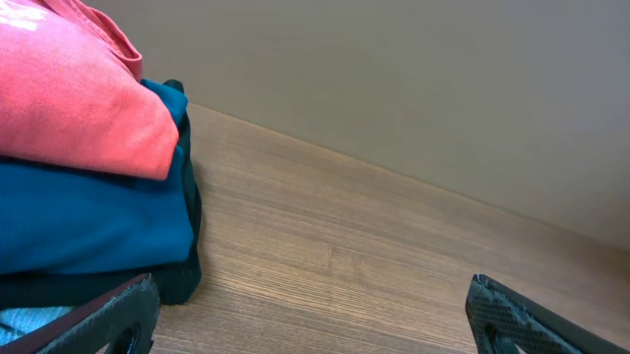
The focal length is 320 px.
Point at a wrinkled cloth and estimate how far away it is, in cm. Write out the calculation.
Location: (91, 221)
Edges: (90, 172), (97, 272)
Apparent size = √((97 − 90)² + (272 − 172)²) = 100 px
Actual size ≈ 6.2 cm
Depth = focal length × actual size / apparent size = 320 × 6.2 / 100 = 19.8 cm
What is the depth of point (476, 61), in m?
0.53
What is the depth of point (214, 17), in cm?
50.5
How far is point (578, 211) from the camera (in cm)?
68.0
